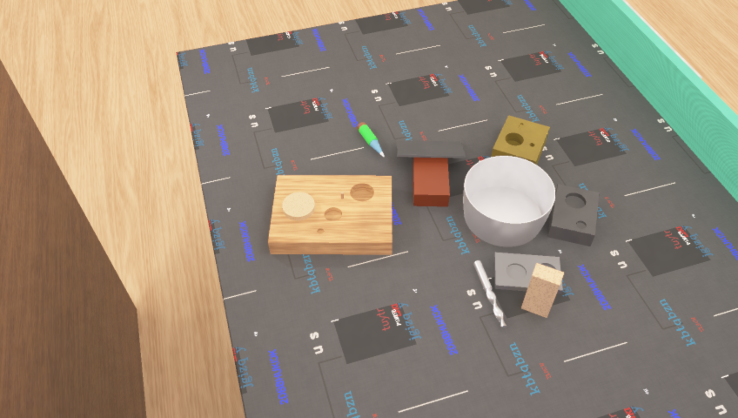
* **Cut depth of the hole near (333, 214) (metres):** 0.009
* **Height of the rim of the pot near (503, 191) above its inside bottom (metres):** 0.064
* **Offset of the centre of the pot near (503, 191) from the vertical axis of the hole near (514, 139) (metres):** 0.138
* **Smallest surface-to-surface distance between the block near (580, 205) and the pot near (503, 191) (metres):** 0.007
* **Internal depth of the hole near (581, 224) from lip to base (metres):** 0.004
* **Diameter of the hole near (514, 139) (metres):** 0.031
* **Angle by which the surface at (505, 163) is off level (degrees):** 88
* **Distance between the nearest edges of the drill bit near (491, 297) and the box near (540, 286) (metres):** 0.030
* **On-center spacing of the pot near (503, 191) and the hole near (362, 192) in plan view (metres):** 0.227
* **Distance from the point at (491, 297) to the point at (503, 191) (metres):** 0.213
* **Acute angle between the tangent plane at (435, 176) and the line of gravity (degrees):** 90
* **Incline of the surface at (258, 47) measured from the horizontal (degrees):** 0
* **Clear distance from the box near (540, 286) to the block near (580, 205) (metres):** 0.120
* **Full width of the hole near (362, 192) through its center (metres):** 0.039
